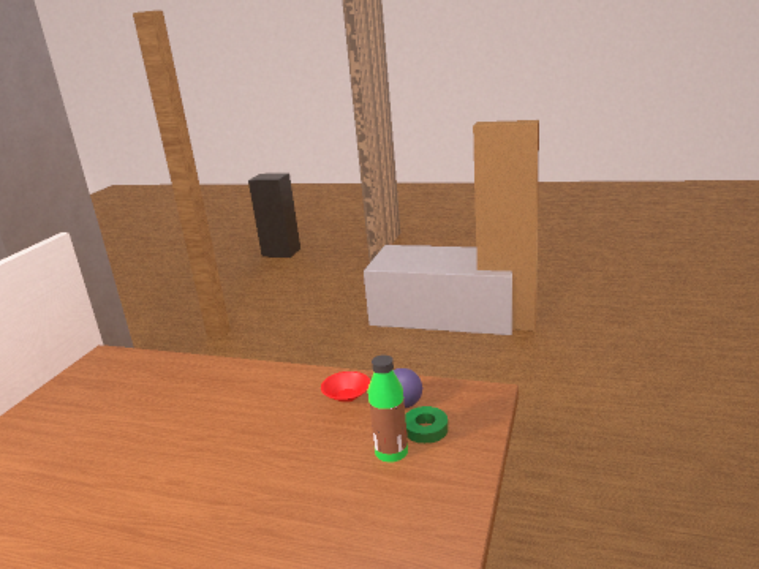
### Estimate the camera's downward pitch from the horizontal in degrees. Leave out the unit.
24

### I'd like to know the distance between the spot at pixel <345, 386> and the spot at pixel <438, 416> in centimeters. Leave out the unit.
19.7

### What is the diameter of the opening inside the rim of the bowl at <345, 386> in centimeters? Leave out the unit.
7.8

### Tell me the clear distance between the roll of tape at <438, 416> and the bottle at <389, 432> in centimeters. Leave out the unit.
1.2

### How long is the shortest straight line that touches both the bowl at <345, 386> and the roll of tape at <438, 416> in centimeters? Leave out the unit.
8.9

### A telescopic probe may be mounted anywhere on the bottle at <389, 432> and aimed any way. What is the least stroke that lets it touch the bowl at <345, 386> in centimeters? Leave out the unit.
10.1

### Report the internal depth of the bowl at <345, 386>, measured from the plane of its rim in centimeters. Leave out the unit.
2.1

